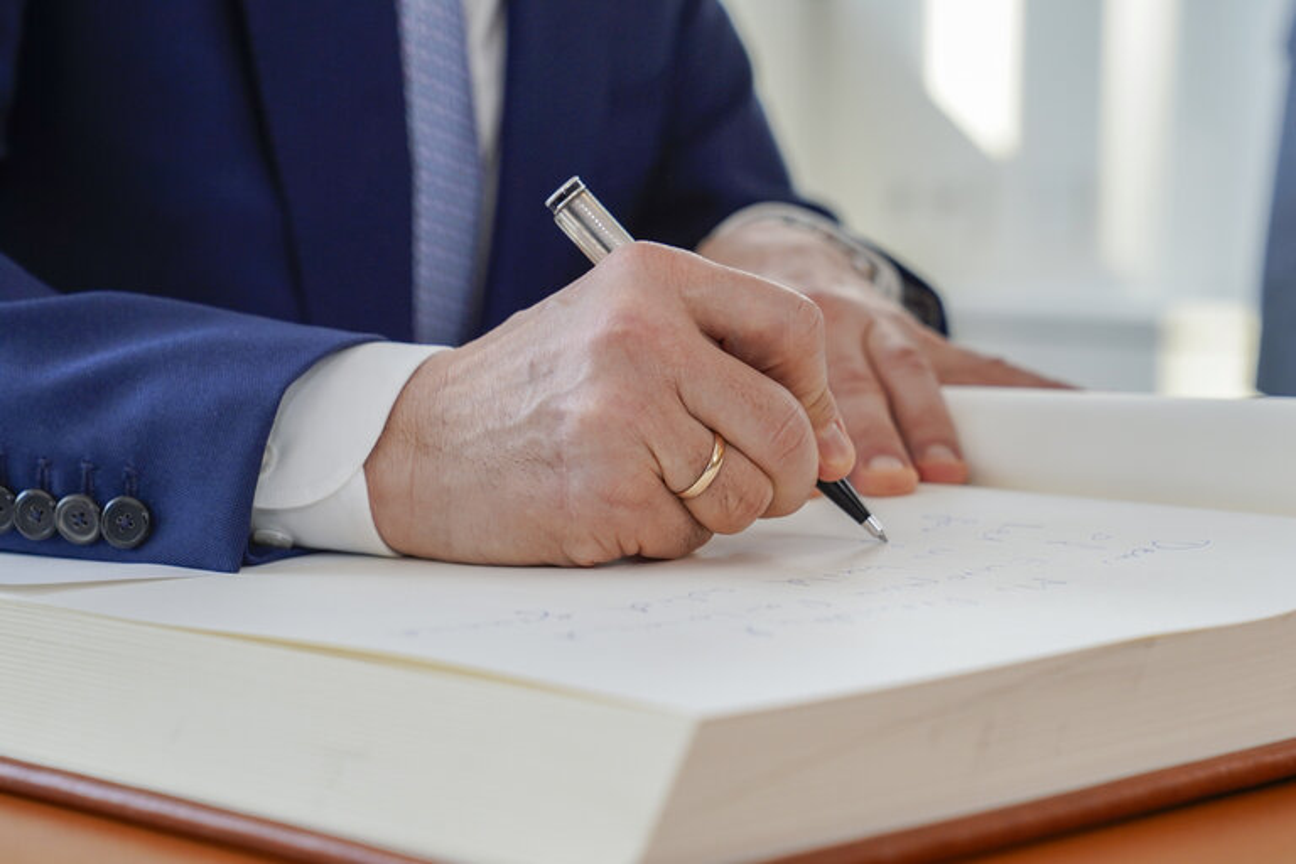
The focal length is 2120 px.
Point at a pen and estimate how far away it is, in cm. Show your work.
Position in the image: (603, 242)
Edge pixels: (559, 188), (886, 539)
Span in the image = sqrt((886 - 559)^2 + (539 - 188)^2) = 480 px
Real span: about 12.8 cm
Distance = focal length * real span / span in the image = 2120 * 12.8 / 480 = 56.5 cm
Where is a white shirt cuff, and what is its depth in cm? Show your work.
Position in the image: (331, 449)
Edge pixels: (291, 545), (375, 343)
Span in the image = sqrt((375 - 291)^2 + (545 - 343)^2) = 219 px
Real span: about 5.6 cm
Distance = focal length * real span / span in the image = 2120 * 5.6 / 219 = 54.2 cm
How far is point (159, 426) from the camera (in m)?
0.526
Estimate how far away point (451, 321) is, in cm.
78.4
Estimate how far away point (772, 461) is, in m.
0.526
